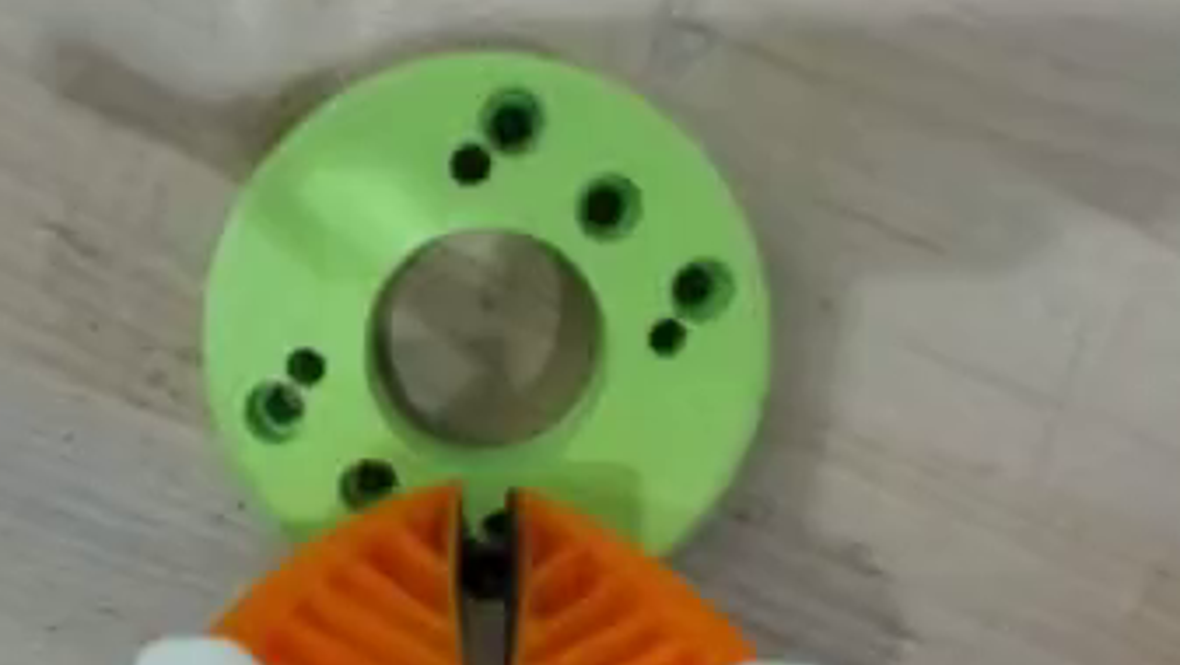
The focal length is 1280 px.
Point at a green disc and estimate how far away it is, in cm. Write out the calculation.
Location: (467, 145)
Edges: (209, 287), (766, 309)
Span in the image = √((766 - 209)² + (309 - 287)²) = 557 px
Real span ≈ 8.8 cm
Distance from the camera = focal length · real span / span in the image = 1280 · 8.8 / 557 = 20.2 cm
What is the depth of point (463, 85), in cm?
19.1
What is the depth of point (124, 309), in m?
0.22
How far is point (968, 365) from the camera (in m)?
0.22
